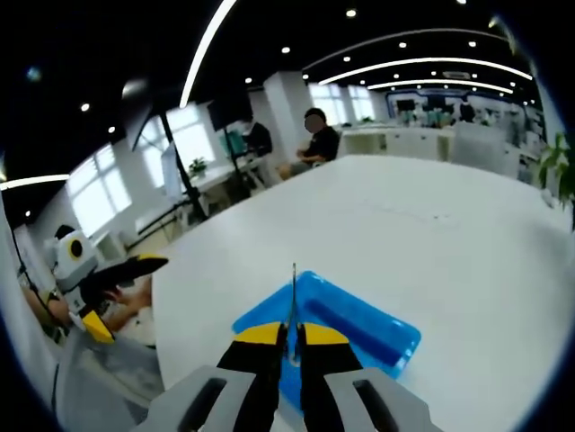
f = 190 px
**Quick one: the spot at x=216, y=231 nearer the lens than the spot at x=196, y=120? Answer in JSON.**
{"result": true}

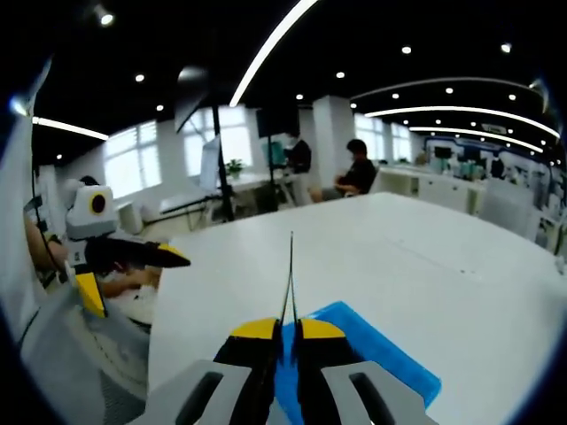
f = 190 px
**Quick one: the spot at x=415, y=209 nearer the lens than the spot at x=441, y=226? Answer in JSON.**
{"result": false}

